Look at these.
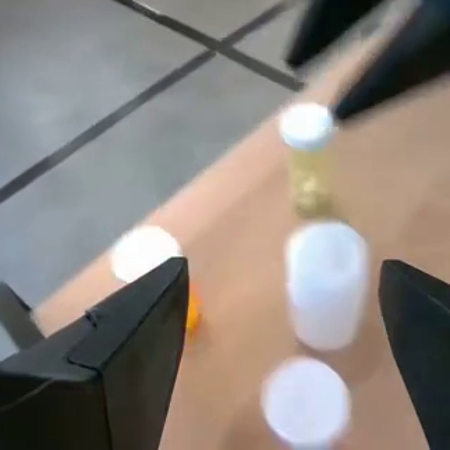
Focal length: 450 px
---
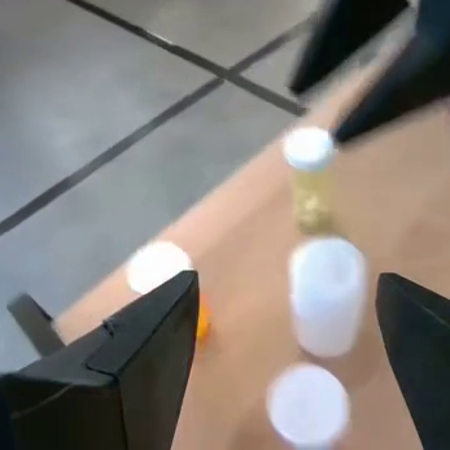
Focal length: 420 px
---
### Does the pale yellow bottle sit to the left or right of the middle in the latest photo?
right

